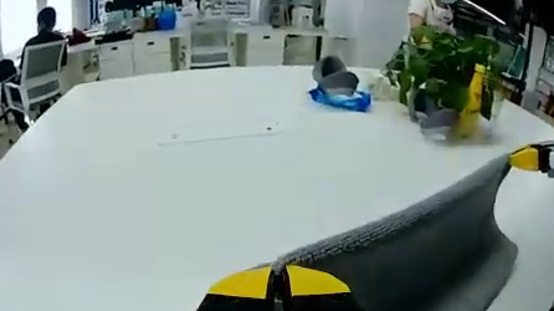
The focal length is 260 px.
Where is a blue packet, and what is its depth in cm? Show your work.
Location: (359, 102)
Endpoints: (312, 97), (370, 102)
Size in the image = sqrt((370 - 312)^2 + (102 - 97)^2) = 58 px
True size ≈ 16.6 cm
Distance = focal length * true size / size in the image = 260 * 16.6 / 58 = 74.4 cm
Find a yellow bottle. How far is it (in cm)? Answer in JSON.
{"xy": [468, 117], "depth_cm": 58.0}
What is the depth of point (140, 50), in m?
2.211
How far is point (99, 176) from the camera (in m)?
0.365
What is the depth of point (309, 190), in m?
0.392
